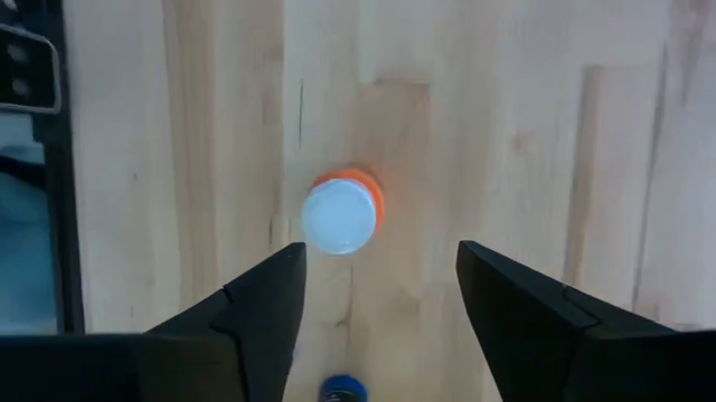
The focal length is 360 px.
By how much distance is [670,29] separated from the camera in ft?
0.674

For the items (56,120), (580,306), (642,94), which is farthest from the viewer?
(56,120)

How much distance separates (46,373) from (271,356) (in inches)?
1.72

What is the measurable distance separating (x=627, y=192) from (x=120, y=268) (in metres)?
0.329

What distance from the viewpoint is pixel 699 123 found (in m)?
0.210

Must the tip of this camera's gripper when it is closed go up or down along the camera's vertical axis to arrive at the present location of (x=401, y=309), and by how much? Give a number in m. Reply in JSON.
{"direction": "down", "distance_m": 0.054}

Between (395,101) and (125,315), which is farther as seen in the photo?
(125,315)

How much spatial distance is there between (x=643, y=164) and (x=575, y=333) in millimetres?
210

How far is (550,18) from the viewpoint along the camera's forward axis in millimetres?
209

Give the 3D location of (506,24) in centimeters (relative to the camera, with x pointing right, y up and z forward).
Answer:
(8.8, 10.2, 21.1)

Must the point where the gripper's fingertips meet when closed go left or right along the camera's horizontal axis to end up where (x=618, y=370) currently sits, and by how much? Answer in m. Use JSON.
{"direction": "right", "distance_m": 0.028}

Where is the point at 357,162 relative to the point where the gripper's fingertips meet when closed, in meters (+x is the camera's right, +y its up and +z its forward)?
(-0.009, 0.040, 0.117)

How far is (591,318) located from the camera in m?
0.063

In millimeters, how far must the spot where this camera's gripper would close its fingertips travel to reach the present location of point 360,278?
131

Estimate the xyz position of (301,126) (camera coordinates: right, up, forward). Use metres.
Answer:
(-0.034, 0.044, 0.226)

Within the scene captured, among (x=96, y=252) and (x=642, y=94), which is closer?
(x=642, y=94)

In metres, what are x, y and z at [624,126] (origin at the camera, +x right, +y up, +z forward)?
(0.159, 0.042, 0.213)

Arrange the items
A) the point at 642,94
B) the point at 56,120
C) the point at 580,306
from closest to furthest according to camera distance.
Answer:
the point at 580,306, the point at 642,94, the point at 56,120

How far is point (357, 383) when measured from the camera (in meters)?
0.242

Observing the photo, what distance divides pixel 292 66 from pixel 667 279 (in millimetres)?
265

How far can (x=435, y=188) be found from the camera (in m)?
0.225

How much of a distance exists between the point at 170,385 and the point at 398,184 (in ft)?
0.640

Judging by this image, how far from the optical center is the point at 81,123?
23.5cm

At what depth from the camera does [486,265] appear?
9.0 centimetres

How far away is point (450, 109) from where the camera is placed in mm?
219

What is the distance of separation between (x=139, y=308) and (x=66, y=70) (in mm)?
162

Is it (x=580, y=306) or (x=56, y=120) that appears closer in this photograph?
(x=580, y=306)
